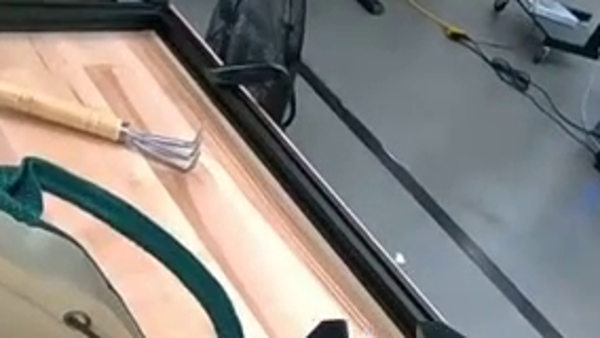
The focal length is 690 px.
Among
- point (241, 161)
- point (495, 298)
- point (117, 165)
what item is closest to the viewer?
point (117, 165)

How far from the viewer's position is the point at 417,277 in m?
1.88

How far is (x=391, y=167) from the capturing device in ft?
7.49

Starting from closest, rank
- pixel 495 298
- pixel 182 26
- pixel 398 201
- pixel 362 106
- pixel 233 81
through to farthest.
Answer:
pixel 233 81, pixel 182 26, pixel 495 298, pixel 398 201, pixel 362 106

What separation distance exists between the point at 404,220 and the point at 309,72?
0.79m

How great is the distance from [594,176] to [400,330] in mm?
2528

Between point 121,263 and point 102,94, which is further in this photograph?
point 102,94

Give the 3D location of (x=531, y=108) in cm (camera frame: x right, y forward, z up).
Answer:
(103.0, 302.9, 26.3)

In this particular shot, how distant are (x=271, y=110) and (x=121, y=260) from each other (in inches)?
9.71

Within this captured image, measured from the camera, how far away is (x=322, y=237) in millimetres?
522

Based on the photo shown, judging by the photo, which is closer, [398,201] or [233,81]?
[233,81]

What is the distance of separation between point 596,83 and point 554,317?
6.368 feet

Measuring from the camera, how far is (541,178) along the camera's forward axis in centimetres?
257.2

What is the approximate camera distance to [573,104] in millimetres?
3216

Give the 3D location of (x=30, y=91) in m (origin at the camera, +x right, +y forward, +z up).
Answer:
(-0.197, 0.517, 0.056)

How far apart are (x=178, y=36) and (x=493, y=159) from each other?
2080mm

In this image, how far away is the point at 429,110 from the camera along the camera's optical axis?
268.9cm

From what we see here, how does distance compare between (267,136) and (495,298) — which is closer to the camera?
(267,136)

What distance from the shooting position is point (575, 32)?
354.0 cm

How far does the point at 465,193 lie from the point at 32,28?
1895 mm

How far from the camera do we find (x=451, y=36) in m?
3.35

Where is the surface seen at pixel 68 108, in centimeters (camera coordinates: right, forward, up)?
(-17.1, 51.9, 4.4)

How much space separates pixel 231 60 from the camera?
169.0 cm
